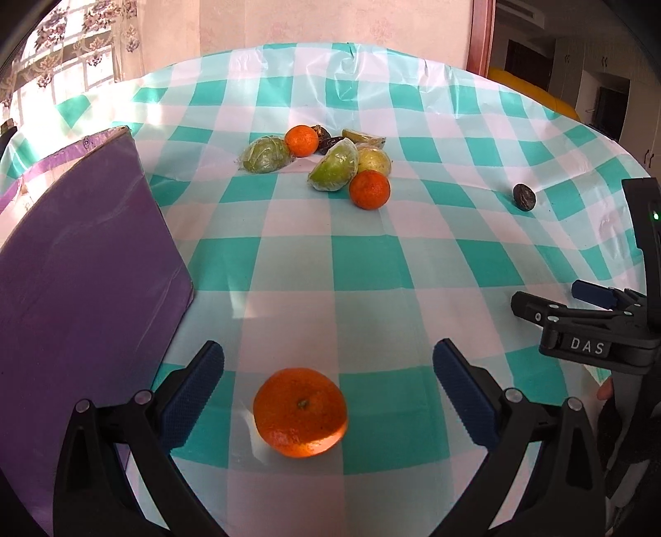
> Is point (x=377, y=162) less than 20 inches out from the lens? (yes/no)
yes
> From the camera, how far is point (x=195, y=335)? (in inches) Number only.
5.5
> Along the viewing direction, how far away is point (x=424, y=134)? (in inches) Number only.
13.4
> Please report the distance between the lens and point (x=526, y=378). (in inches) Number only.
4.8
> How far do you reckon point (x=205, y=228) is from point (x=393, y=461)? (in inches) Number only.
8.9
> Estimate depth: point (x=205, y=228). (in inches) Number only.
8.2
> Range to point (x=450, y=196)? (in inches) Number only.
10.4
